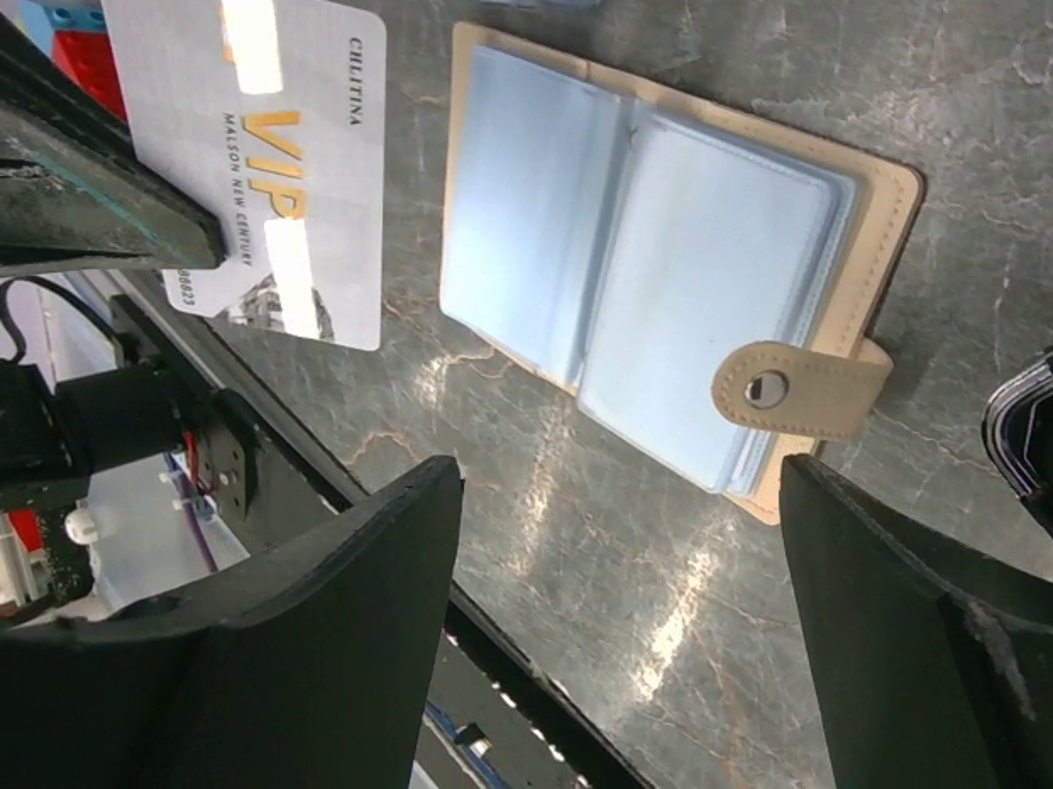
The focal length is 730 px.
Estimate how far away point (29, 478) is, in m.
0.41
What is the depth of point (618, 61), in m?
0.21
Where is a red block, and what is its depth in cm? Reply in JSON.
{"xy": [83, 53], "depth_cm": 40.1}
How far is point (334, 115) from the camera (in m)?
0.15
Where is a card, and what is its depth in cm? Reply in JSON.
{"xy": [248, 60], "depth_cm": 14.5}
